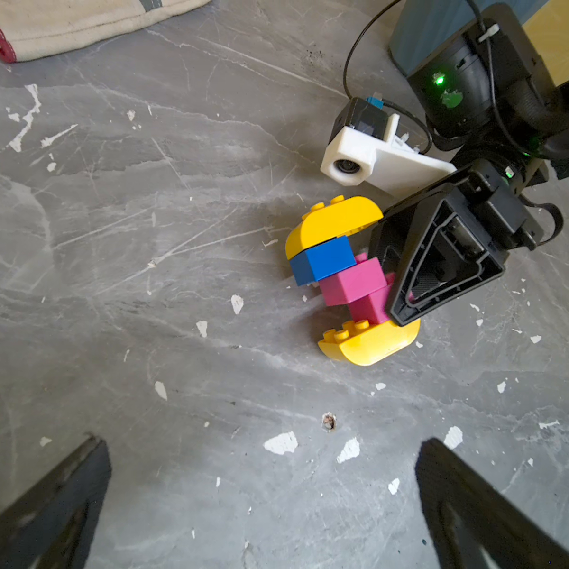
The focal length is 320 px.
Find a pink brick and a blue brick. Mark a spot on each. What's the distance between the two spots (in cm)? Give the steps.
Pink brick: pixel (348, 285), depth ≈ 20.7 cm
Blue brick: pixel (323, 259), depth ≈ 20.9 cm
Offset in the image plane ≈ 2.2 cm
Depth offset = 20.9 - 20.7 = 0.2 cm
Distance = √(offset in the image plane² + depth offset²) = √(2.2² + 0.2²) = 2.2 cm
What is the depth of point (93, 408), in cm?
17.6
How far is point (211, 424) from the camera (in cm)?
19.2
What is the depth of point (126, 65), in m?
0.278
